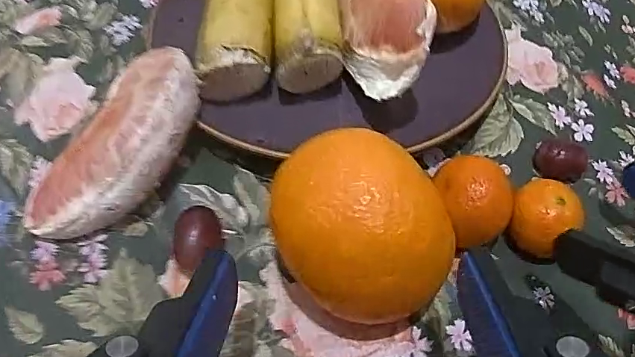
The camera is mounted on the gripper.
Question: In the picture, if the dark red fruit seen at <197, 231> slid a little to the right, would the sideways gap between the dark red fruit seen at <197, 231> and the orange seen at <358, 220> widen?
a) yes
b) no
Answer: b) no

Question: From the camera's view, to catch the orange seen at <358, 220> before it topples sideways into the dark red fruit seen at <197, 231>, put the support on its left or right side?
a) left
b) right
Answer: a) left

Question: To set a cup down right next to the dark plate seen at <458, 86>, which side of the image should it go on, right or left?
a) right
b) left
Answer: a) right

